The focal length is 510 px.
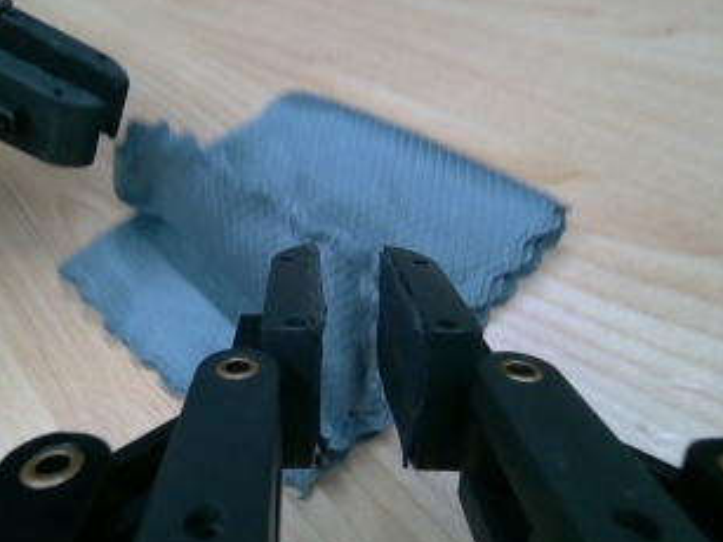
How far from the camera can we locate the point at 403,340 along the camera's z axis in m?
0.08

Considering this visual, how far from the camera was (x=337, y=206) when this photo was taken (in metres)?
0.16

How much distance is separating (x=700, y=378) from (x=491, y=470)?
94mm

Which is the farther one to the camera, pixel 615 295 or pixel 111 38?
pixel 111 38

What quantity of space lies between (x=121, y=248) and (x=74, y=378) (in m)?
0.05

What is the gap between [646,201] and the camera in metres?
0.17

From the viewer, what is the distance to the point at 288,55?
9.78 inches

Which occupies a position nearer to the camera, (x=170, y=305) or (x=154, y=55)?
(x=170, y=305)

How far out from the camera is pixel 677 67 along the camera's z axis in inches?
8.34

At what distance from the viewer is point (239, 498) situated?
4.8 centimetres

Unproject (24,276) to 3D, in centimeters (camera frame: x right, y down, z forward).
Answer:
(-12.4, 0.2, 17.6)

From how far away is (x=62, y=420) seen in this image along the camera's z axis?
14.1cm

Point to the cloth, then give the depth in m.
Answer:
(363, 192), 0.160 m

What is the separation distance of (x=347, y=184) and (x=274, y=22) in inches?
6.23

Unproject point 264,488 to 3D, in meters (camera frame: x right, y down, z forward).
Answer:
(-0.009, 0.021, 0.049)

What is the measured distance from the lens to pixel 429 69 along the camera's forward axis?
0.23m

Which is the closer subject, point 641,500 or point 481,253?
point 641,500

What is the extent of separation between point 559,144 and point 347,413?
0.429 ft
